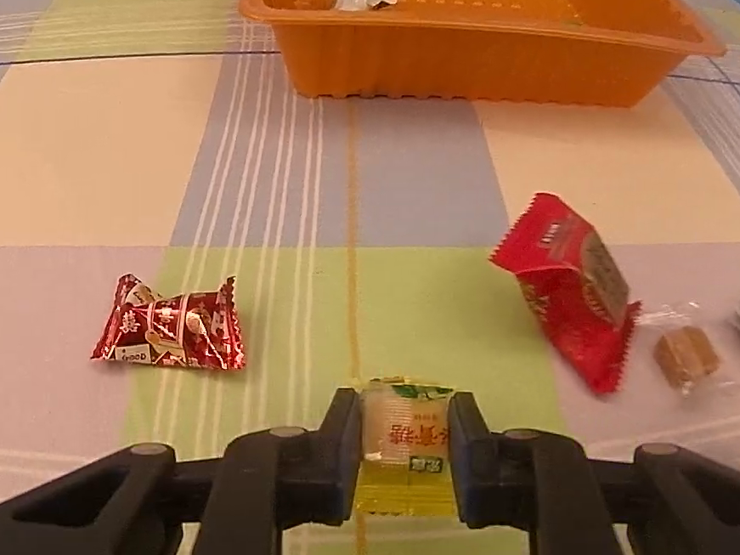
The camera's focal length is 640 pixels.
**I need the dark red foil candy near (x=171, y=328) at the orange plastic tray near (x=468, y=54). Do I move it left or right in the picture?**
right

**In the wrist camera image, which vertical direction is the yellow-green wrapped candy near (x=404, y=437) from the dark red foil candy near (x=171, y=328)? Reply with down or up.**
down

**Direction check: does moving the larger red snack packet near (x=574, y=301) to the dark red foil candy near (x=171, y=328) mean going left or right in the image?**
left

